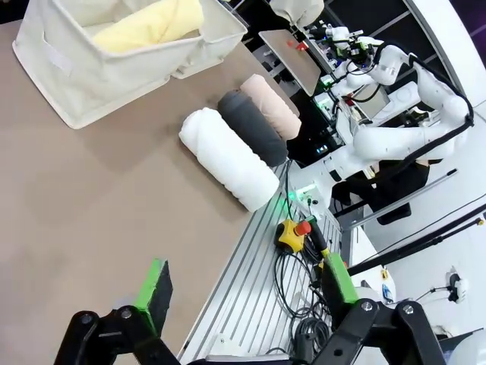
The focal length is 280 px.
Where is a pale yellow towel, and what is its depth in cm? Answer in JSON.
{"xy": [148, 26], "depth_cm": 38.9}
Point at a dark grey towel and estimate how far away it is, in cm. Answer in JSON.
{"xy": [252, 126], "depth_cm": 60.9}
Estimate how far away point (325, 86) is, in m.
2.104
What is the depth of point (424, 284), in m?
2.176
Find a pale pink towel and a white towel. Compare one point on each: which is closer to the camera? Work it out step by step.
Pale pink towel: pixel (269, 105), depth ≈ 75.4 cm
White towel: pixel (228, 157), depth ≈ 47.8 cm
Depths: 47.8 < 75.4
Closer to the camera: white towel
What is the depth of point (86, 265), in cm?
27.9
